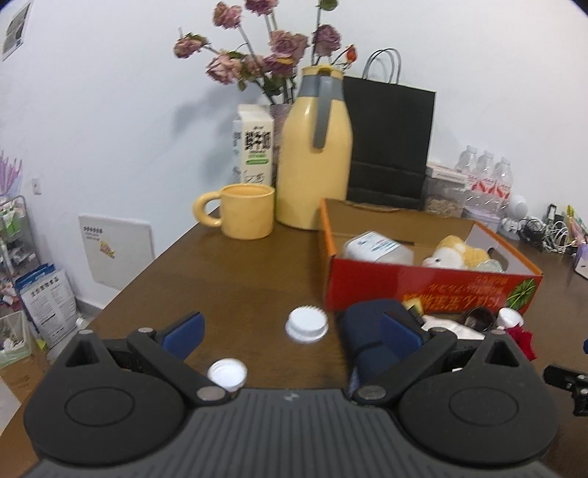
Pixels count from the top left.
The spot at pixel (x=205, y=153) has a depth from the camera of 75.2 centimetres.
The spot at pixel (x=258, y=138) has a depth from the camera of 55.1 centimetres.
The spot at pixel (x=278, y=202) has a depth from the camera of 53.8 centimetres.
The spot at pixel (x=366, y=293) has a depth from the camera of 28.9 centimetres.
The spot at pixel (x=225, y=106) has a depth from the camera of 68.8 centimetres.
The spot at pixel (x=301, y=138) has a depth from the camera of 45.6 centimetres.
